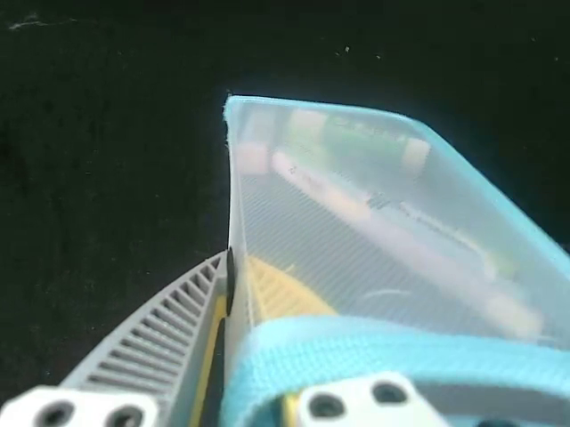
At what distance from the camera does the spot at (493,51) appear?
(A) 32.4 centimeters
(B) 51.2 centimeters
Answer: (A) 32.4 centimeters
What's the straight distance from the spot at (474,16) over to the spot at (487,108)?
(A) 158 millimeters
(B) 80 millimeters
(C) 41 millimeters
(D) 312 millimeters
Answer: (B) 80 millimeters
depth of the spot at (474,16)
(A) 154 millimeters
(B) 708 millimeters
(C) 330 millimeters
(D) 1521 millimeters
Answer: (C) 330 millimeters
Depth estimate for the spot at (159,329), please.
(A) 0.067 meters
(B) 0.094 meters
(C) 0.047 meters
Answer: (B) 0.094 meters
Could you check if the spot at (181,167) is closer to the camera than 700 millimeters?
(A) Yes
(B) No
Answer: (A) Yes
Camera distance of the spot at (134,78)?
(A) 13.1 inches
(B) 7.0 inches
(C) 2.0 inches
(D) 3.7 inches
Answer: (A) 13.1 inches
